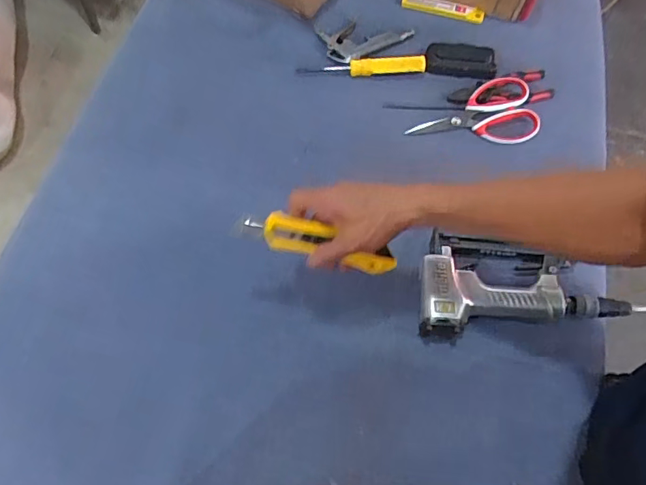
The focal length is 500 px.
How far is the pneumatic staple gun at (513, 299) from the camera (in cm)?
61.8
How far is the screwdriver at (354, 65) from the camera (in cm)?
75.3
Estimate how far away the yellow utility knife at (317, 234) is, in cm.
52.1
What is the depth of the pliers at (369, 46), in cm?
78.7
